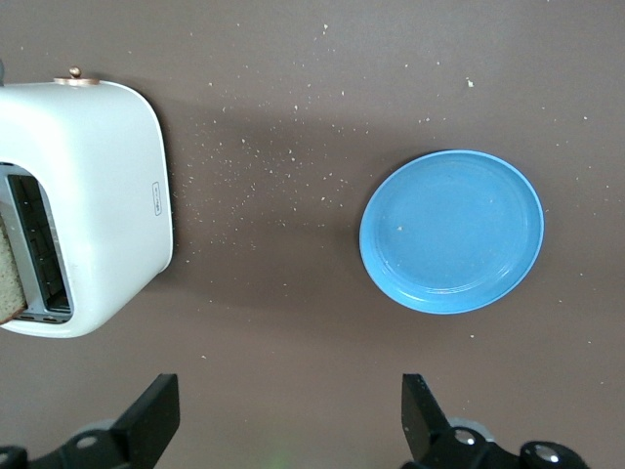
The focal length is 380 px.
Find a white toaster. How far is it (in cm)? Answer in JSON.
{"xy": [87, 205], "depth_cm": 30.9}
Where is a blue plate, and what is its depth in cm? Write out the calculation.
Location: (450, 230)
Opposite edges: (359, 232), (543, 232)
Span in pixels = 543 - 359 = 184 px
Physical span ≈ 19.8 cm
Distance from the camera = focal length × physical span / span in pixels = 380 × 19.8 / 184 = 40.9 cm
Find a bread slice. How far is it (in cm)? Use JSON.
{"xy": [9, 279], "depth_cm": 32.9}
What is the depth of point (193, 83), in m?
0.404
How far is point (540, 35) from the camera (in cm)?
35.5
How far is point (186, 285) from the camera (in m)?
0.511
